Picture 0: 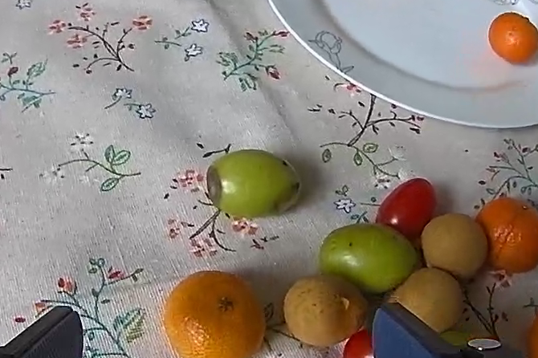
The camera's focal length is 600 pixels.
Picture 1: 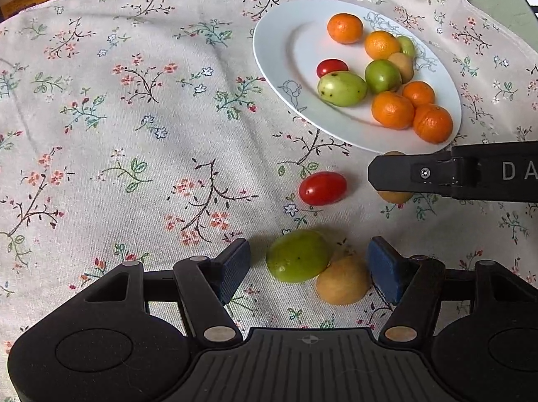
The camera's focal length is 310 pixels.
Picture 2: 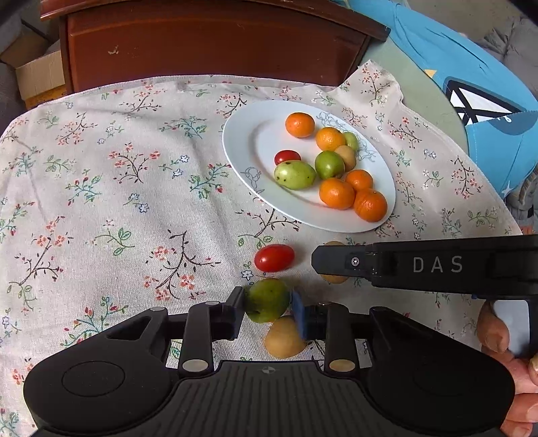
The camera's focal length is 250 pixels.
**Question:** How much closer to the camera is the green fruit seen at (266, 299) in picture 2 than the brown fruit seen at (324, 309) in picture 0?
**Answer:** 5.2 centimetres

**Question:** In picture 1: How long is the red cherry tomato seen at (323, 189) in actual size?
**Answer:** 3.0 centimetres

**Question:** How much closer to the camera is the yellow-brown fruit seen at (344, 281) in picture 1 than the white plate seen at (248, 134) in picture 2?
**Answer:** 10.4 centimetres

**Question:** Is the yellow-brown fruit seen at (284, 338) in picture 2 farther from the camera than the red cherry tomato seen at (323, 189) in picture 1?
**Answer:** no

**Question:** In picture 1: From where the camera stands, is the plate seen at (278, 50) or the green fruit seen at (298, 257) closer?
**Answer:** the green fruit

